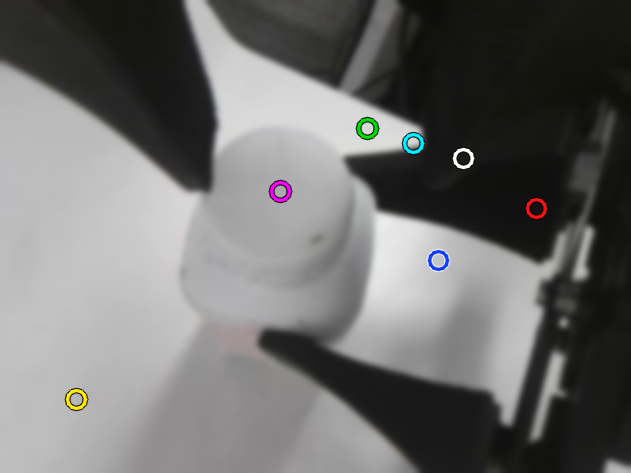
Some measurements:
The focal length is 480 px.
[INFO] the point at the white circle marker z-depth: 3.9 inches
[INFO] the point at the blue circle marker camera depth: 10.2 inches
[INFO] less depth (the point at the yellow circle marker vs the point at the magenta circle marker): the point at the magenta circle marker
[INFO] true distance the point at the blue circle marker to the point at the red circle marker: 4.6 inches
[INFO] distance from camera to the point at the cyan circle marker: 11.2 inches
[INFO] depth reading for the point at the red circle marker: 5.6 inches
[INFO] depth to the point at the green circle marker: 11.2 inches
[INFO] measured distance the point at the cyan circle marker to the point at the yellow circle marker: 8.6 inches
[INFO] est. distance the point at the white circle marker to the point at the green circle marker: 7.6 inches
